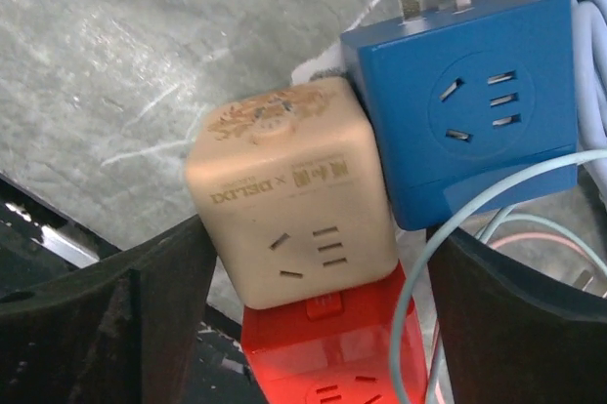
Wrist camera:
Question: If you slide a card upward over the picture from the bottom, which of the beige cube plug or the red cube socket disappears later?
Answer: The beige cube plug.

Question: If fog creeps into the image from the top edge, which of the beige cube plug or the red cube socket is swallowed first?
Answer: The beige cube plug.

